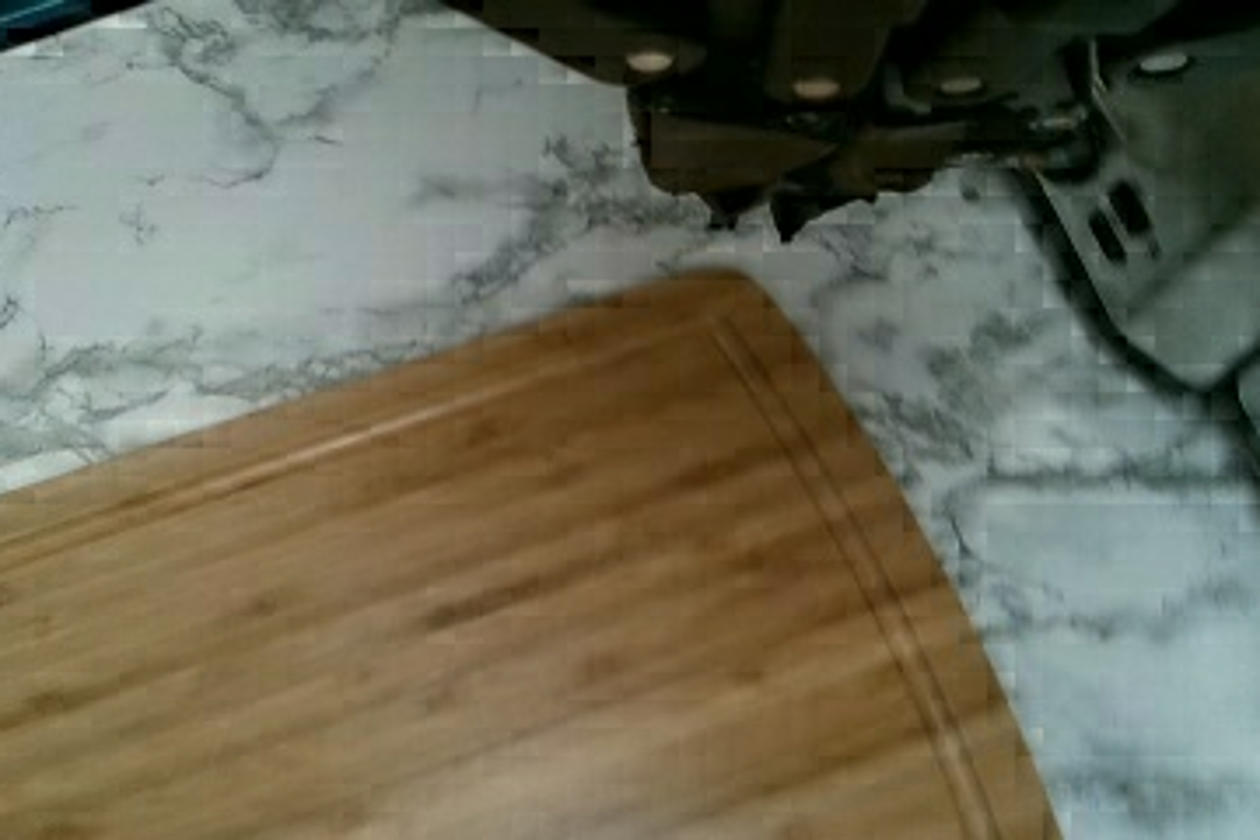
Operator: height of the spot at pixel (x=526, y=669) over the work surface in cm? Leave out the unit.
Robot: 1.8
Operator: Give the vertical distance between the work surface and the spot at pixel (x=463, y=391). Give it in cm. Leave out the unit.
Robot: 1.8
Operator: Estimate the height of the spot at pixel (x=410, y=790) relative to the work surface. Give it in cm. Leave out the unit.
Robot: 1.7
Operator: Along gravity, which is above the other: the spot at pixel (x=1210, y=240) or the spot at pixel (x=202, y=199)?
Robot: spot at pixel (x=1210, y=240)
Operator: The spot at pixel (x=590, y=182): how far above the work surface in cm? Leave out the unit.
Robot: 0.0
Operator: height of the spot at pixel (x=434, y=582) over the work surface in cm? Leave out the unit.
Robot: 1.8
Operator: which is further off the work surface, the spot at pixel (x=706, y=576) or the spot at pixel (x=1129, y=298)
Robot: spot at pixel (x=1129, y=298)
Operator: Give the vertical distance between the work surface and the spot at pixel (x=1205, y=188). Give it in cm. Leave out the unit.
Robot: 9.0
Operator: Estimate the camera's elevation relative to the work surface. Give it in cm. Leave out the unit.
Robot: 34.3
